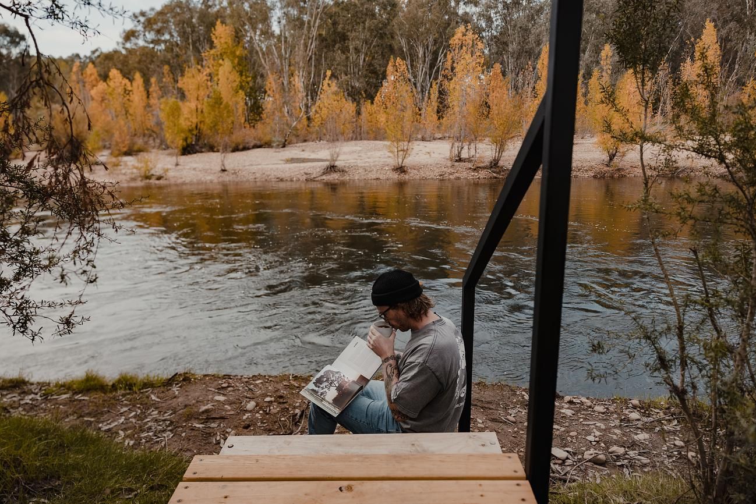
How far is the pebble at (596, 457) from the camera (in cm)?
292.2
